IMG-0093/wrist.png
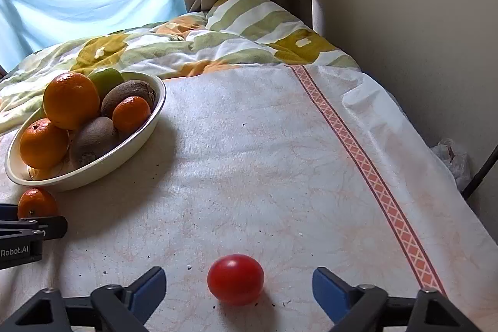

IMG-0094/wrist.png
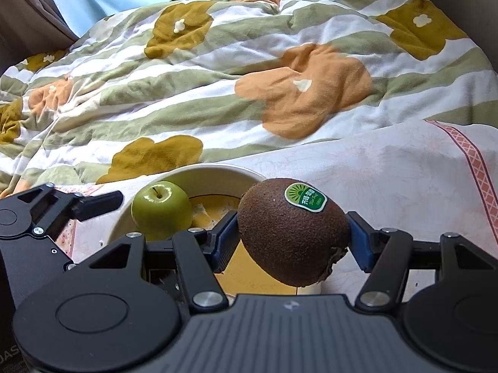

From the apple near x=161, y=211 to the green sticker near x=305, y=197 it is fourteen centimetres.
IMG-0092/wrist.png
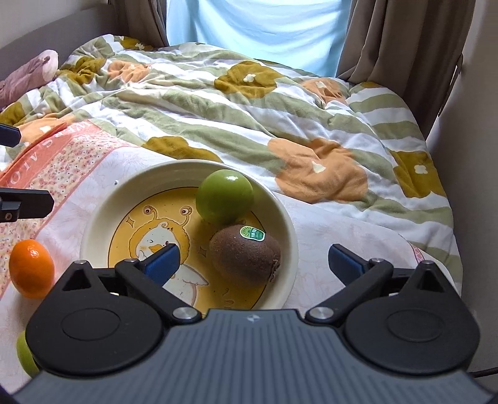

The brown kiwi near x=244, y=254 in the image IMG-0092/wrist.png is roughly six centimetres across.
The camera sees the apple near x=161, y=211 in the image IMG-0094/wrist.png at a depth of twenty centimetres.
